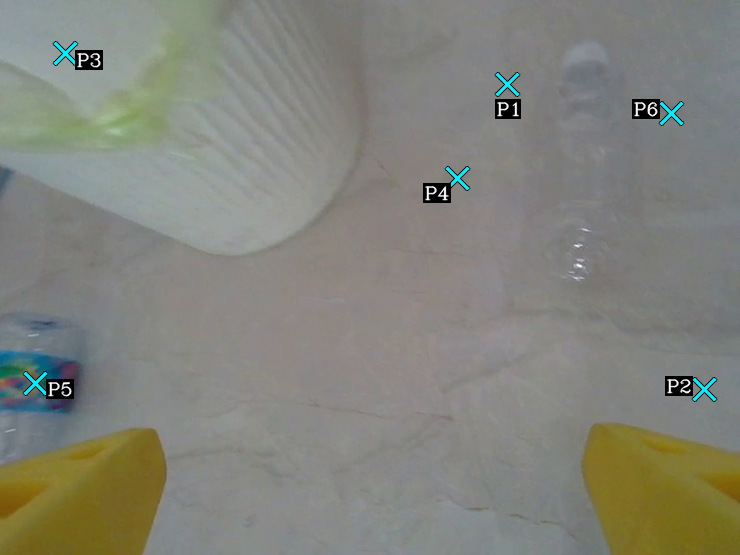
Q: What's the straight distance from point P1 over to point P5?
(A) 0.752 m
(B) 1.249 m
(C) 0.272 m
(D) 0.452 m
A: (D) 0.452 m
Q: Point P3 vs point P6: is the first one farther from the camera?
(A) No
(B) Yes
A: (A) No
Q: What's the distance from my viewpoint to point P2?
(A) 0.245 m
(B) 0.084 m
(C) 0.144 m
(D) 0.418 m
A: (A) 0.245 m
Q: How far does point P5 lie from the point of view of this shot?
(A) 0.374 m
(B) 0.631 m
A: (A) 0.374 m
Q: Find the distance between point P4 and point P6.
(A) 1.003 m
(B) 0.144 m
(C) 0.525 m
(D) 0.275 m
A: (B) 0.144 m
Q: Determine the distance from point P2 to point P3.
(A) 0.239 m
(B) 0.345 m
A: (B) 0.345 m
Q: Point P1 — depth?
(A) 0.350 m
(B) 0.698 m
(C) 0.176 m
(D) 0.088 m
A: (A) 0.350 m
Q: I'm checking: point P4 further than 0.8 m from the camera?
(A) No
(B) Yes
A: (A) No
